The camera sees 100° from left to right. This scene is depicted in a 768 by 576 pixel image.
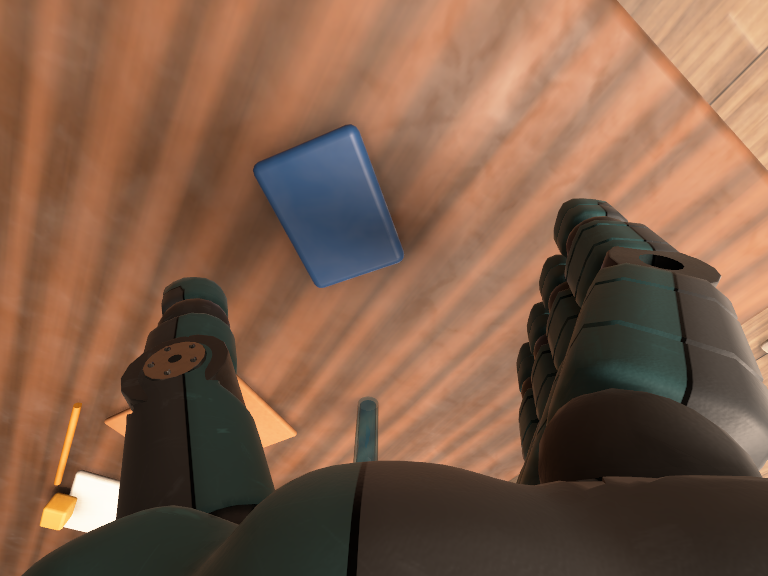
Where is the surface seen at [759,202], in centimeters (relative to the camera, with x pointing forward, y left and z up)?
(28.0, -32.4, 7.4)

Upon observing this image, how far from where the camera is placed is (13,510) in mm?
528

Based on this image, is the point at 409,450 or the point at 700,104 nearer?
the point at 700,104

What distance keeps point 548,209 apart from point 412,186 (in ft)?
0.396

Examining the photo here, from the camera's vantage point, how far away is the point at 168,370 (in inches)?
3.99

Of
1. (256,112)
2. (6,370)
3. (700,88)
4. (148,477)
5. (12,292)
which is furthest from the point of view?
(700,88)

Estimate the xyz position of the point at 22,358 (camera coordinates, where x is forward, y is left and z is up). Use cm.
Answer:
(36.4, 40.5, -7.9)

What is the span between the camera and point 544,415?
86mm

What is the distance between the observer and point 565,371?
6.0 cm

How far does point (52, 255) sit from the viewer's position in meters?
0.300

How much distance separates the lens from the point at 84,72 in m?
0.229

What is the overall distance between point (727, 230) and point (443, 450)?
39.4cm

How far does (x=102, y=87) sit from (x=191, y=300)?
20.9 cm

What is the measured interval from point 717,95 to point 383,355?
1.252m

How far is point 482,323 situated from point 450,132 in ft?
0.625

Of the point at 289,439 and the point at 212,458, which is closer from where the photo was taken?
the point at 212,458

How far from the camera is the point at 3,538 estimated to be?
1.889 feet

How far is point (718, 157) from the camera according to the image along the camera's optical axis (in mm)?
261

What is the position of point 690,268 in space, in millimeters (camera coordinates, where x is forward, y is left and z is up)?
(84, -79, 5)

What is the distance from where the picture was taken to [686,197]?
0.277 meters

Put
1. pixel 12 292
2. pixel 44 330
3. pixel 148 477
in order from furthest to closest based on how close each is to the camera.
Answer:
pixel 44 330, pixel 12 292, pixel 148 477

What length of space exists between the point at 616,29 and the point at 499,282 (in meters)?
0.201
